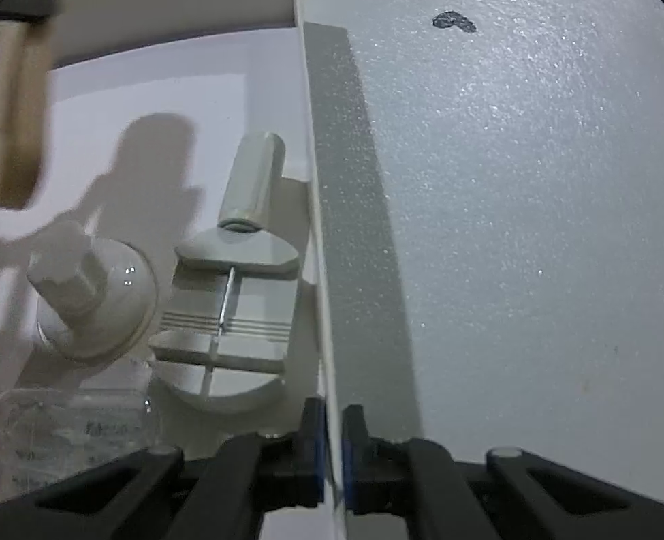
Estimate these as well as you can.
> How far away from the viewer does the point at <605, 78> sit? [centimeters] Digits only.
26.0
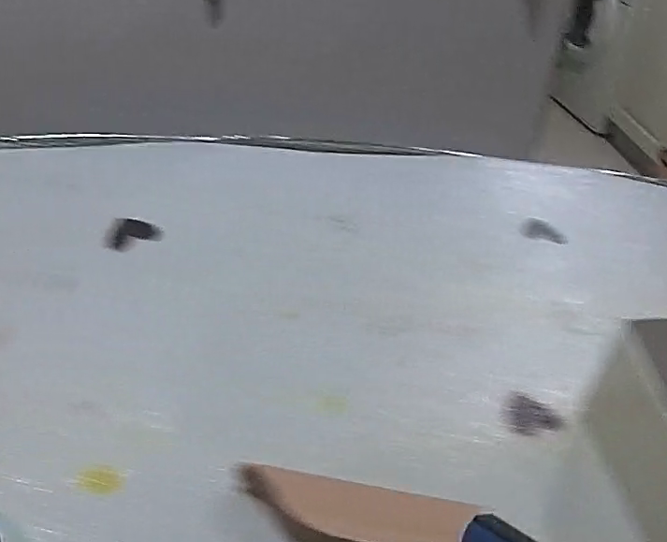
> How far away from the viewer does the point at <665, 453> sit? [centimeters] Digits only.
24.7
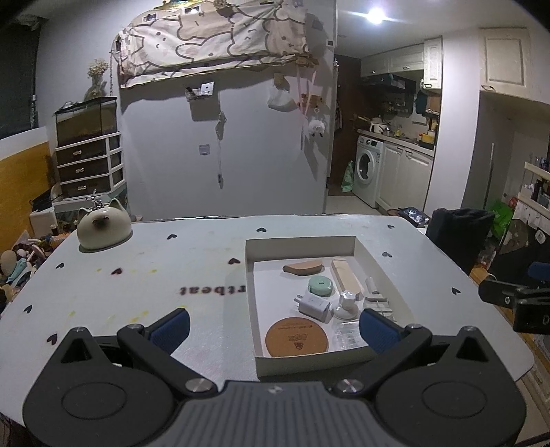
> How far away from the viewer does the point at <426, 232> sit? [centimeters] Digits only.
73.9
